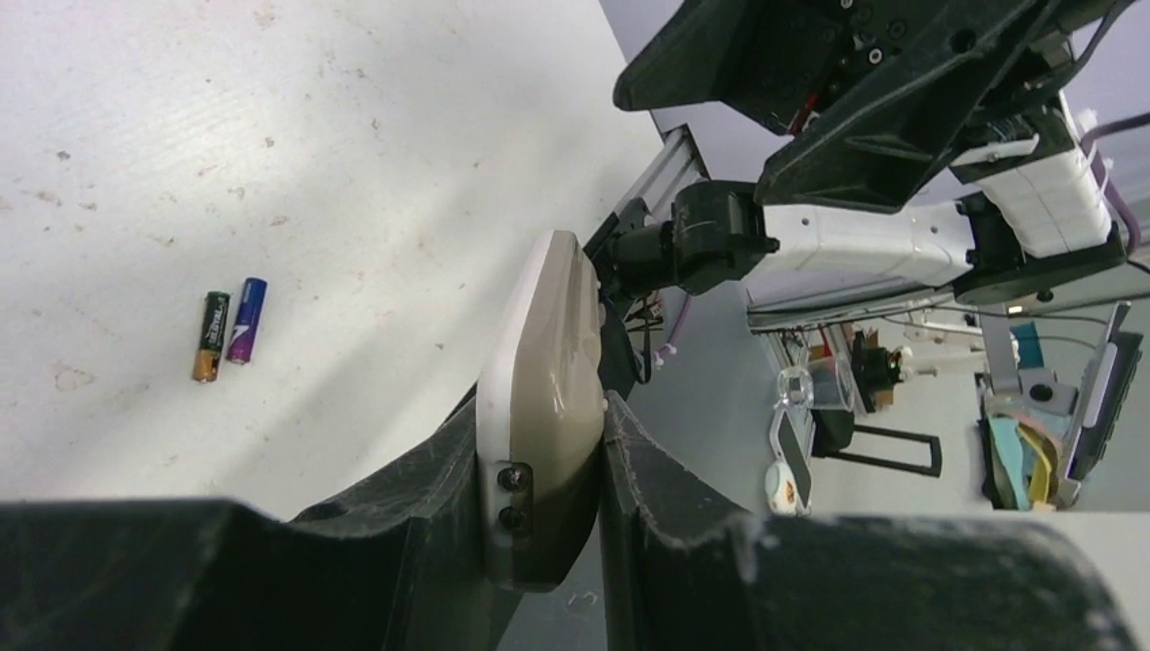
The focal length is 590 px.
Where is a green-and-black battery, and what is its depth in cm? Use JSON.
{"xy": [210, 335], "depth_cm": 27.3}
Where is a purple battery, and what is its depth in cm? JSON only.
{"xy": [246, 322], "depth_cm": 28.7}
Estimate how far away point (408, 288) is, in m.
0.38
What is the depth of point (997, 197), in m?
0.40
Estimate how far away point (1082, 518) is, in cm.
215.6
